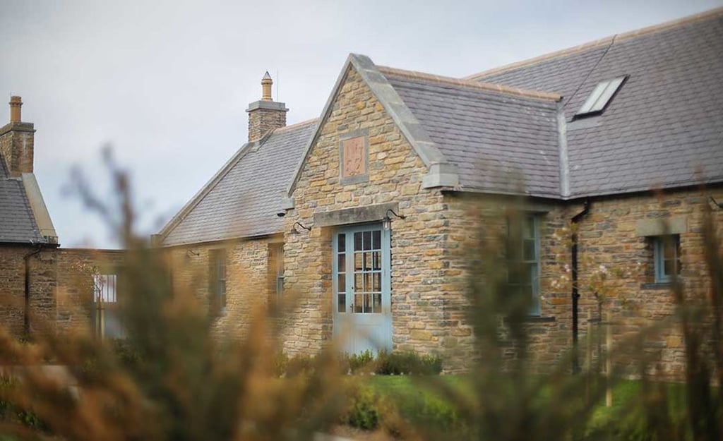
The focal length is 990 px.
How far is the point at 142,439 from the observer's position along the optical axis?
300 cm

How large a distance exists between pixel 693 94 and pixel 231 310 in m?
14.8

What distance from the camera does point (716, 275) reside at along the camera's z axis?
14.2 ft

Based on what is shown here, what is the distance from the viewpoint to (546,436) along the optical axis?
337 cm

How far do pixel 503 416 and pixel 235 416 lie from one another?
93 centimetres

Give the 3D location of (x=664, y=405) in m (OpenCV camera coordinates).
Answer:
(1.32, 0.80, 4.31)

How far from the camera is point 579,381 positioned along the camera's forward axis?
3457 millimetres

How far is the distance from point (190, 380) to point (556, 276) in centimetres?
1419

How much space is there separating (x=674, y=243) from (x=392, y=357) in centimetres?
479

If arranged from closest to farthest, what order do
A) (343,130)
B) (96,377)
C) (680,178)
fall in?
(96,377), (680,178), (343,130)

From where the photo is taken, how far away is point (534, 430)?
132 inches

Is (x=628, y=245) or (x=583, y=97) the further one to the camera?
(x=583, y=97)

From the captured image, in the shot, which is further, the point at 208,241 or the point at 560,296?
the point at 208,241

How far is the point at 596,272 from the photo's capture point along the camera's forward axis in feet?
52.2

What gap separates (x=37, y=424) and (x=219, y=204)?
16.8 meters

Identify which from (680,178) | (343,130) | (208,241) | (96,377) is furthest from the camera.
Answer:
(208,241)

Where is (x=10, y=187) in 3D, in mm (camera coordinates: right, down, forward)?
(-10653, -1008, 30156)

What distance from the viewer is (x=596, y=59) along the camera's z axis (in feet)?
65.2

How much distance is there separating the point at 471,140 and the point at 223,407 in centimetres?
1435

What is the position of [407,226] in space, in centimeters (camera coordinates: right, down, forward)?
(75, 9, 1625)

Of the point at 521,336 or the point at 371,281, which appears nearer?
the point at 521,336

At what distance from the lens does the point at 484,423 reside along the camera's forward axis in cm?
333

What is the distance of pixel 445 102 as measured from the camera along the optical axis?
1767cm
